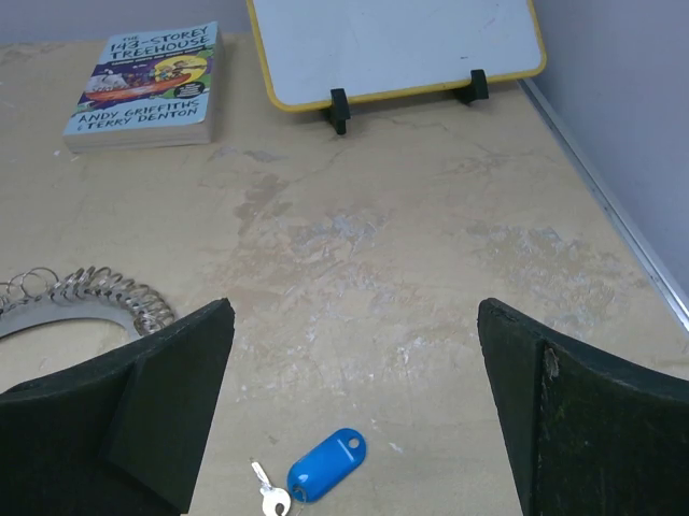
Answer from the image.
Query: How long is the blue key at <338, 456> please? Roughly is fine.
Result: Along its longest axis, the blue key at <338, 456> measures 0.05 m.
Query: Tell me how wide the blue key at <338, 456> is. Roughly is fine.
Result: The blue key at <338, 456> is roughly 0.02 m across.
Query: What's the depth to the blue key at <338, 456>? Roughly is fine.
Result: Measured from the camera, the blue key at <338, 456> is 0.23 m away.
